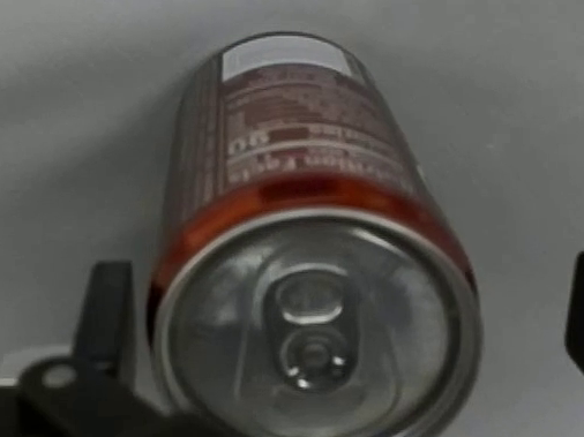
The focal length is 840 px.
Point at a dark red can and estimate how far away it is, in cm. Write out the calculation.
Location: (313, 313)
Edges: (152, 336), (428, 191)
Size in pixels = √((428 - 152)² + (336 - 191)²) = 312 px
Real size ≈ 5.1 cm
Distance from the camera = focal length · real size / size in pixels = 840 · 5.1 / 312 = 13.7 cm
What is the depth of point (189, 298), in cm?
13.5
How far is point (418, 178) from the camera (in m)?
0.151
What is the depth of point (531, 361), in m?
0.263
